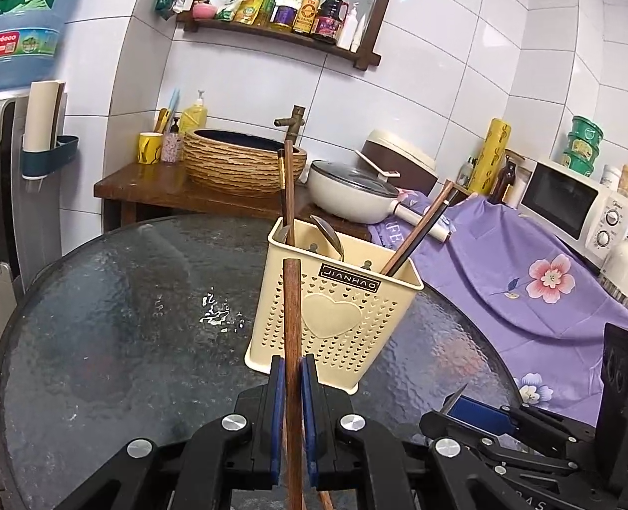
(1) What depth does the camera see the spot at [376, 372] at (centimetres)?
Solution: 36.9 cm
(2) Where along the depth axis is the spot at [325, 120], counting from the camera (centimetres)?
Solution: 113.0 cm
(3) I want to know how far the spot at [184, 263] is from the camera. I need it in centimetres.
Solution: 46.1 cm
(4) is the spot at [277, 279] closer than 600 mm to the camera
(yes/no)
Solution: Yes
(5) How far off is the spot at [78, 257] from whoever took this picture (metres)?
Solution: 0.380 m
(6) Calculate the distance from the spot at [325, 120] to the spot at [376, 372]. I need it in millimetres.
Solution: 1021 mm
